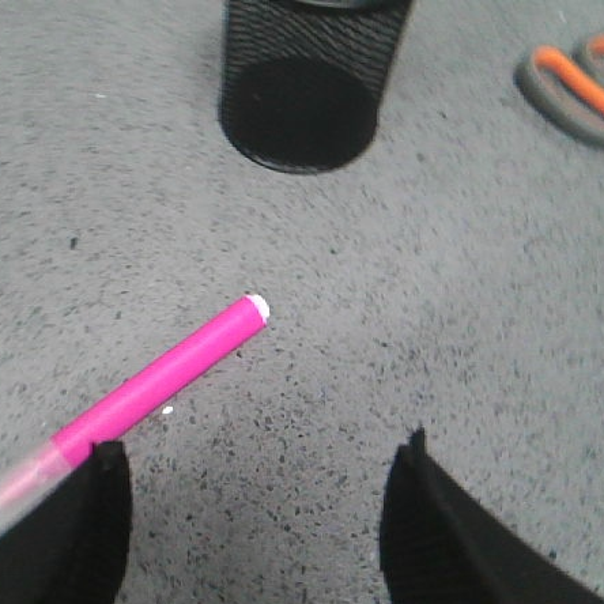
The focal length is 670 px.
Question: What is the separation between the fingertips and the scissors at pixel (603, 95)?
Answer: 12.8 in.

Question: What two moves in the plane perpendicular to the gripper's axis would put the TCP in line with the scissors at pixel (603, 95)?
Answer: 7.1 in right, 1.9 in up.

